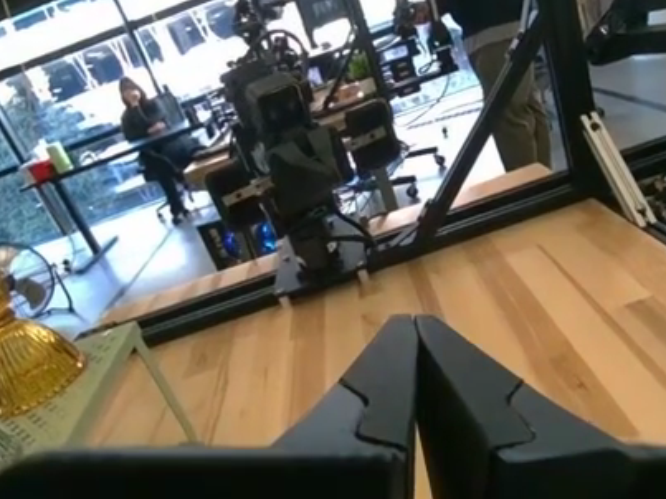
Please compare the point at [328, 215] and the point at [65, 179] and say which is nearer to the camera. point at [328, 215]
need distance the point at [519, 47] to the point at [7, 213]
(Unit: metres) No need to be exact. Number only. 4.8
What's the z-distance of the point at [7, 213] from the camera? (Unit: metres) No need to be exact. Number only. 4.5
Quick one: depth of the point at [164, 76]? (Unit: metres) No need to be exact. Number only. 4.0
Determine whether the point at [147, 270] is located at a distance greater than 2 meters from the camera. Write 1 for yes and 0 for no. 1
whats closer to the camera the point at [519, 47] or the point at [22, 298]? point at [519, 47]
